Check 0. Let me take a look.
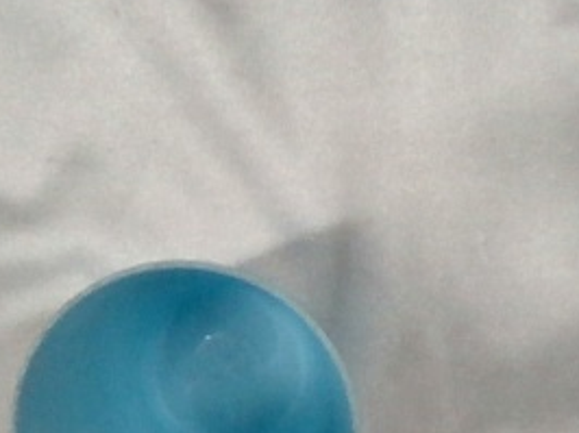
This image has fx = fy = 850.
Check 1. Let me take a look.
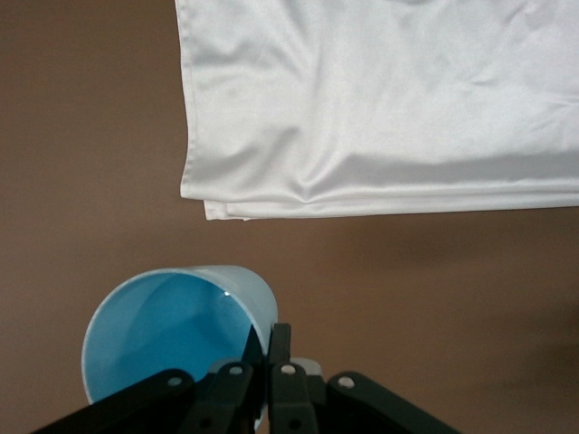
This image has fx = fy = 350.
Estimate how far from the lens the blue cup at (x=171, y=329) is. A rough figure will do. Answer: 7 inches
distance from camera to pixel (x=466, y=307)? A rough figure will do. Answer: 15 inches
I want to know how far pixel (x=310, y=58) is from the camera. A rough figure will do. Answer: 14 inches
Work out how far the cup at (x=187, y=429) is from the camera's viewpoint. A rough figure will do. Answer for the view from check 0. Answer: 10 inches
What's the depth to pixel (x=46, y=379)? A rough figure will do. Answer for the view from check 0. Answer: 8 inches
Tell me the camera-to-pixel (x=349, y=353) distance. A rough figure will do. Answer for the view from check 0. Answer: 10 inches
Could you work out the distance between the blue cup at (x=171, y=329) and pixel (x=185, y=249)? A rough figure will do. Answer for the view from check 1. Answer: 10 inches
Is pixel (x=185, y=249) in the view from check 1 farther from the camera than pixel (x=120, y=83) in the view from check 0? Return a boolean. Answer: true
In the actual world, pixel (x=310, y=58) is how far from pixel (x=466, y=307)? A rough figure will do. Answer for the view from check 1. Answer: 13 inches
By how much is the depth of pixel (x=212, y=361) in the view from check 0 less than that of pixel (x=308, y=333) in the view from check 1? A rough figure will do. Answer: 6 inches
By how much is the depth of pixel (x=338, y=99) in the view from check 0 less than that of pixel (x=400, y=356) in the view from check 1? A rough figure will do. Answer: 6 inches
